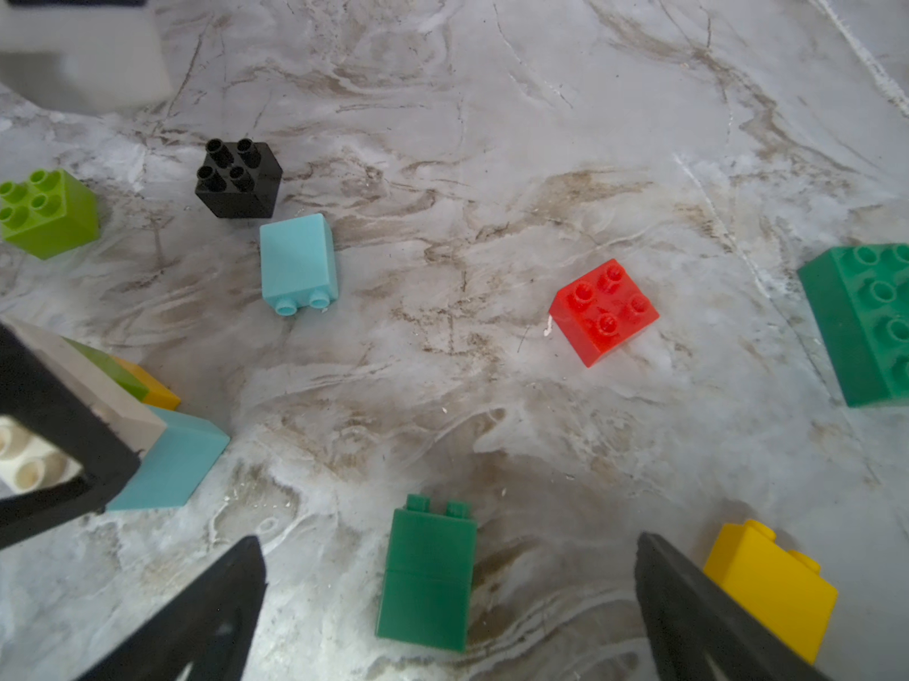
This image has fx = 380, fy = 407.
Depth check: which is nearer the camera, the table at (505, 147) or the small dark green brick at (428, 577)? small dark green brick
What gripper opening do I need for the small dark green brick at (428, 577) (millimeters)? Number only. 31
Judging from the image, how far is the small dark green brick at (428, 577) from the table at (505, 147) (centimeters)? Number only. 20.3
